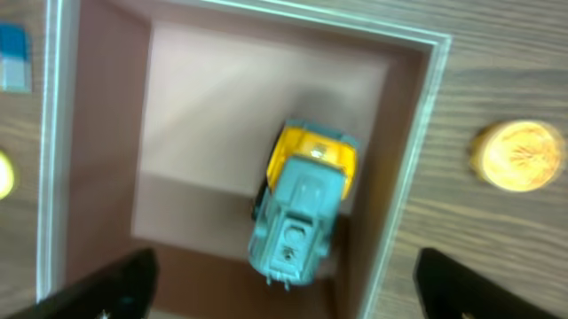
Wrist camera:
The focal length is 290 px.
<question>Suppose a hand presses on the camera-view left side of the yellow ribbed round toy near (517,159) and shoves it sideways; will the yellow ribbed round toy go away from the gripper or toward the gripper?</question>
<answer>Away from the gripper</answer>
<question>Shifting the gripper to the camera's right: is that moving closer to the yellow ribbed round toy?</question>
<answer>Yes</answer>
